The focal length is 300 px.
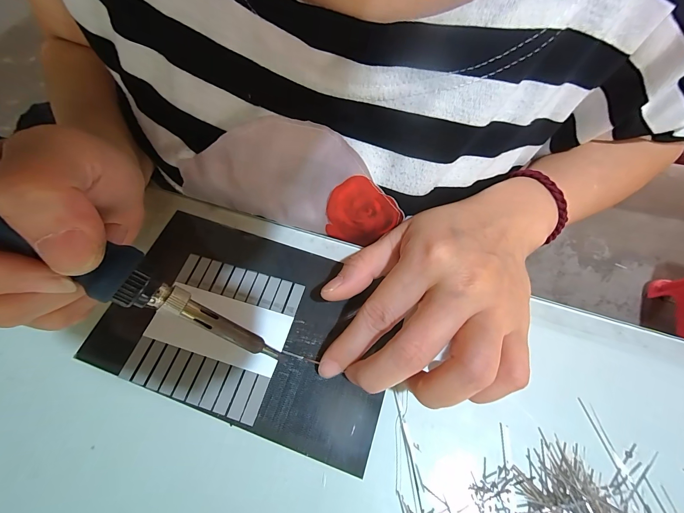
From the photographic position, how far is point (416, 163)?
6.45 inches

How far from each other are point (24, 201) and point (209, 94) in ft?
0.352

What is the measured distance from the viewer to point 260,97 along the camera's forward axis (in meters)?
0.164

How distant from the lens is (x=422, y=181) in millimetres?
168

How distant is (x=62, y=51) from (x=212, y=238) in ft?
0.651

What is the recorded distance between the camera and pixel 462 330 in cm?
12.9

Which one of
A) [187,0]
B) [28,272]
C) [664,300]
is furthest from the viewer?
[664,300]

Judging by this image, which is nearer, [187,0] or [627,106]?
[187,0]

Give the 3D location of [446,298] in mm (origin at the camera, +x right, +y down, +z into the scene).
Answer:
(47, 19, 133)

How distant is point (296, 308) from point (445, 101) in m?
0.137

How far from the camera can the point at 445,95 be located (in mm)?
146

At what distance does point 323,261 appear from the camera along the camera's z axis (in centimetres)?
19.5

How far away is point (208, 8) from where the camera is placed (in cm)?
14.3

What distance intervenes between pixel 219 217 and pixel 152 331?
8.4 centimetres

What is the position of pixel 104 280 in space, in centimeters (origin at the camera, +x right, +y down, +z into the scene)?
(-8.6, 0.9, 10.8)

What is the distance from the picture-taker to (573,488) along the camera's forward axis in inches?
5.57

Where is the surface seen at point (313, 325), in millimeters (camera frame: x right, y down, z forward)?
(-17, 41, 175)

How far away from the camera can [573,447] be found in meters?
0.151

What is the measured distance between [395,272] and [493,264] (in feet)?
0.158

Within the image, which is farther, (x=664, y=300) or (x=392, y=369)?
(x=664, y=300)

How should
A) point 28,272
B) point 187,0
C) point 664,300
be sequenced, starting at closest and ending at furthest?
point 28,272
point 187,0
point 664,300

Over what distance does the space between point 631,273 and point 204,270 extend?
4.713ft
